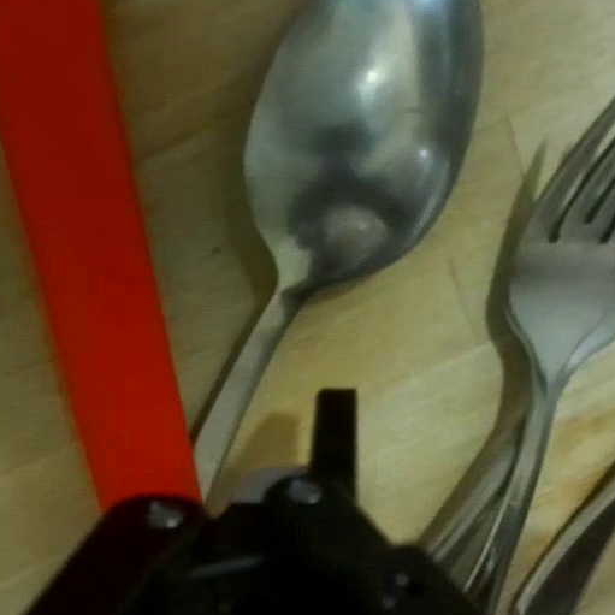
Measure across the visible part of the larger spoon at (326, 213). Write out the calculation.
Actual size ≈ 3.4 cm
Endpoints: (245, 189), (418, 241)
Apparent size = √((418 − 245)² + (241 − 189)²) = 181 px
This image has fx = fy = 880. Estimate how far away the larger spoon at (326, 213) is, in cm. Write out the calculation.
Distance from the camera = focal length × actual size / apparent size = 880 × 3.4 / 181 = 16.5 cm
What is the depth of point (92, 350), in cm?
16.1
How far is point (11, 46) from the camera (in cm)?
13.8
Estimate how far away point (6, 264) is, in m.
0.162
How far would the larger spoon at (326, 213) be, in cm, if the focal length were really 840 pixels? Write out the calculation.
Distance from the camera = focal length × actual size / apparent size = 840 × 3.4 / 181 = 15.8 cm
